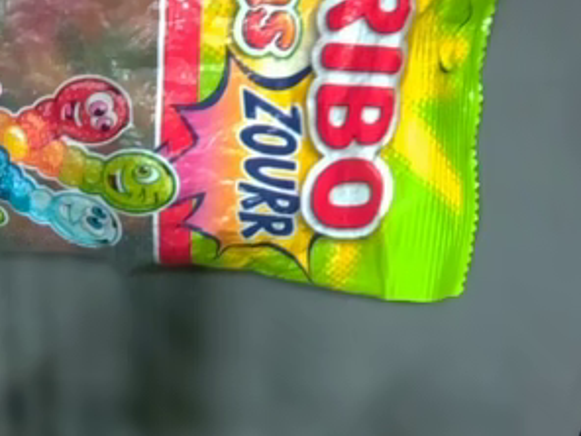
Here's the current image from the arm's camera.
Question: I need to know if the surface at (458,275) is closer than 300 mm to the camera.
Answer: yes

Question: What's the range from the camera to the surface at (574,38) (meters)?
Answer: 0.172 m

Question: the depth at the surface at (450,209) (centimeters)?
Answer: 17.0 cm

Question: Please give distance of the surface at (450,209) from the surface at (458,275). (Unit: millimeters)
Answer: 20 mm

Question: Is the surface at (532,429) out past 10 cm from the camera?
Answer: yes

